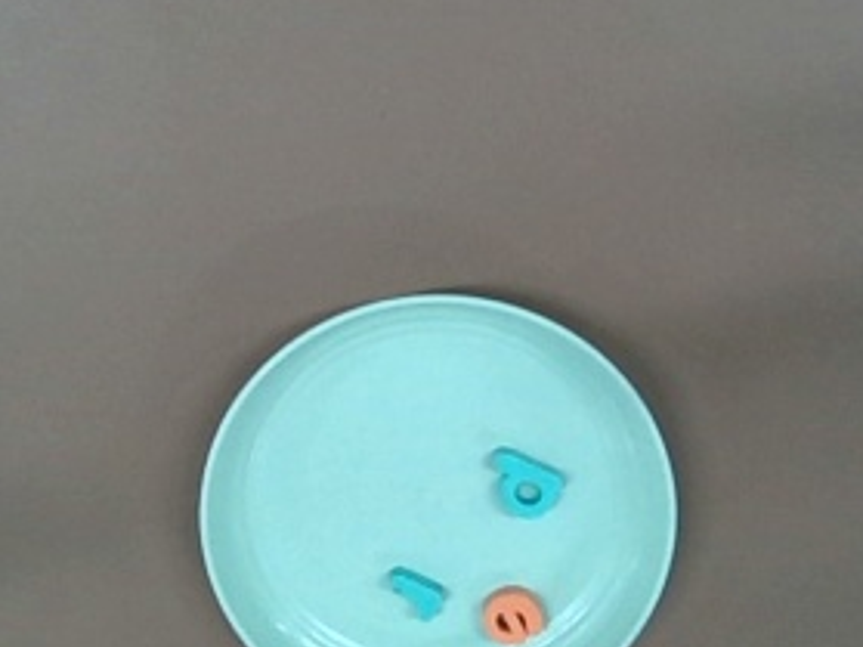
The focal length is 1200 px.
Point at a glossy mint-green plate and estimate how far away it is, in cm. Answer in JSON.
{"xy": [347, 462], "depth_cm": 51.5}
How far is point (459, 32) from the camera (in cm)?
47.5
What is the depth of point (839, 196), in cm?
48.7
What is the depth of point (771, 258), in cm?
49.3
